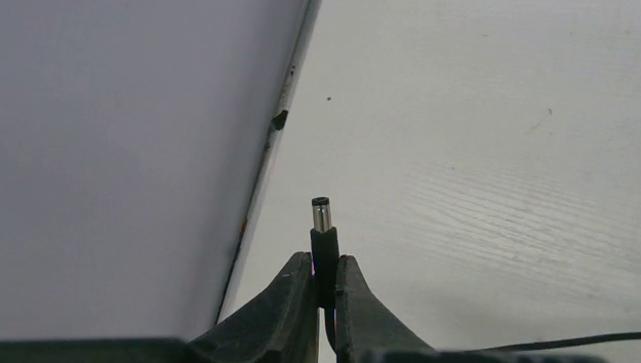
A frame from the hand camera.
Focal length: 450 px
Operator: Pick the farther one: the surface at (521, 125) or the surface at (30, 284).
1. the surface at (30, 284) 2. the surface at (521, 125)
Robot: 2.
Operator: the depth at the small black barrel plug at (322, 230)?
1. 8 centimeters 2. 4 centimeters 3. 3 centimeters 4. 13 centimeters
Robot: 4.
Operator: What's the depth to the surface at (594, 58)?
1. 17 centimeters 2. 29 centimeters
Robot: 2.
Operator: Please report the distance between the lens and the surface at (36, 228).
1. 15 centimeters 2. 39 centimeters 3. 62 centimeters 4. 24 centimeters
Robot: 4.
